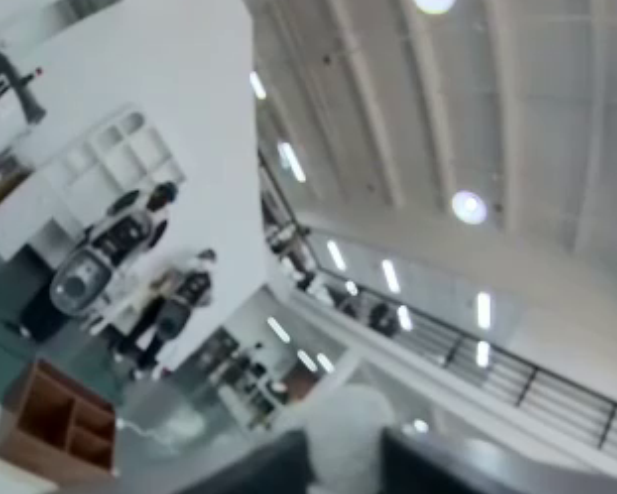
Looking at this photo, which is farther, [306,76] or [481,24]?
[306,76]

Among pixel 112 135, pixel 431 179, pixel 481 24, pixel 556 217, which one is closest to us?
pixel 112 135

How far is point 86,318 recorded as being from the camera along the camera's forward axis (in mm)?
2740

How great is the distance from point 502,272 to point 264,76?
7.148 m

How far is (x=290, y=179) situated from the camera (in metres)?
9.410

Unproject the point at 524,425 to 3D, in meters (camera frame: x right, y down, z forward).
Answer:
(2.608, 2.124, 2.684)

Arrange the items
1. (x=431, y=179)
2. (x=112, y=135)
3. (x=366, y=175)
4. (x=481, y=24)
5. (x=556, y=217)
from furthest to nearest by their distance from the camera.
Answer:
1. (x=366, y=175)
2. (x=431, y=179)
3. (x=556, y=217)
4. (x=481, y=24)
5. (x=112, y=135)

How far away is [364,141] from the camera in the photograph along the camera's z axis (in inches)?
271.05

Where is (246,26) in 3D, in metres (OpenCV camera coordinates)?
(-0.791, -2.715, 3.329)

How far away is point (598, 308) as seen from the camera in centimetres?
343.4

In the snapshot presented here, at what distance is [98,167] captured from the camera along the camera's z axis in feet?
9.054

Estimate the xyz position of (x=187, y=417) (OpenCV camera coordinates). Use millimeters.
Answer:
(-1469, 1961, 3089)

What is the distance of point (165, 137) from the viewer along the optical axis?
3.072 metres

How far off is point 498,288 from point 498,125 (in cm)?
284.3

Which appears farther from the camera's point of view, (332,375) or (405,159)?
(405,159)

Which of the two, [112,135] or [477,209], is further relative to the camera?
[477,209]

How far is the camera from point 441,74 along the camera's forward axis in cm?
469.1

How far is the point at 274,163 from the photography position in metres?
8.993

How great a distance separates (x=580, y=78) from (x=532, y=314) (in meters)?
3.629

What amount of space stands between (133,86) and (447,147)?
17.145ft

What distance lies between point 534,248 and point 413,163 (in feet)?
10.208

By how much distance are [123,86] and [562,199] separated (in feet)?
20.848

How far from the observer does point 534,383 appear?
3189 millimetres
